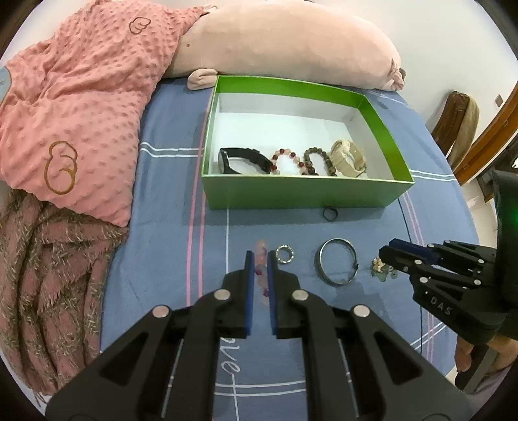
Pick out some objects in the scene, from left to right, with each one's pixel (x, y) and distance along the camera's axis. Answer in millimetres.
- black wristwatch: [253, 156], 273 mm
- green box: [266, 115], 338 mm
- pink beaded bracelet: [295, 159], 292 mm
- black ring: [321, 272], 226 mm
- brown beaded bracelet: [331, 170], 285 mm
- beige wristwatch: [347, 159], 312 mm

